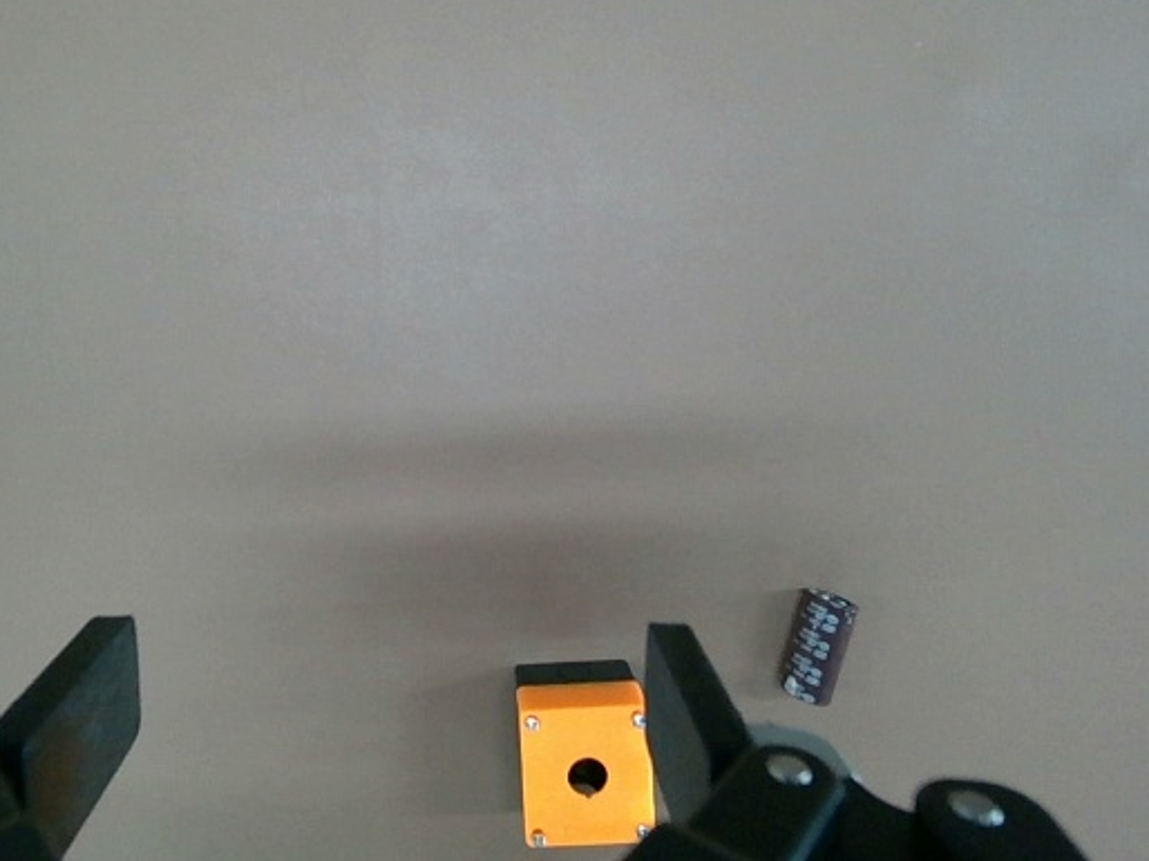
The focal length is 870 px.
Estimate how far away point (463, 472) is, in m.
0.533
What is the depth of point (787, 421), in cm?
52.8
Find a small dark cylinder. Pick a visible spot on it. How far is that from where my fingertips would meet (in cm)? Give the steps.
Where the fingertips would meet: at (400, 645), depth ~ 16.4 cm
Small dark cylinder: at (821, 645), depth ~ 50.5 cm
Forward = object depth - fingertip depth = 50.5 - 16.4 = 34.1 cm
Right of the fingertips ~ 22.5 cm
Down from the fingertips ~ 12.6 cm
Total distance = sqrt(forward**2 + right**2 + down**2) = sqrt(34.1**2 + 22.5**2 + 12.6**2) = 42.8 cm
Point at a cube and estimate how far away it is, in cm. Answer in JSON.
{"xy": [582, 765], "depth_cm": 49.4}
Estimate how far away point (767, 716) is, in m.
0.535
